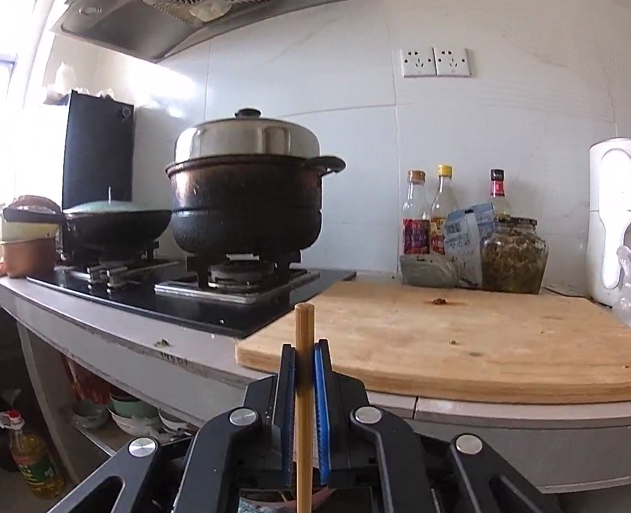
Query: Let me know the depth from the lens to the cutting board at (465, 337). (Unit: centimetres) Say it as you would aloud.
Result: Twenty-nine centimetres.
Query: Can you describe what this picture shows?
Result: A black gripper holds a thin wooden stick in front of a counter with a gas stove, a large lidded pot, a wooden board, and several bottles and a jar against a tiled wall.
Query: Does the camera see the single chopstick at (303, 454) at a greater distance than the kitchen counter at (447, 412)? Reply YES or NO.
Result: NO.
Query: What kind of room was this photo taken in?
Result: It was taken in a kitchen.
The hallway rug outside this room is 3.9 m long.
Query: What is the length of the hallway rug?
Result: The hallway rug is 3.9 m long.
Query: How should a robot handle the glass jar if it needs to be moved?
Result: It should grip the jar firmly but gently around its body and keep it upright, since glass can break.
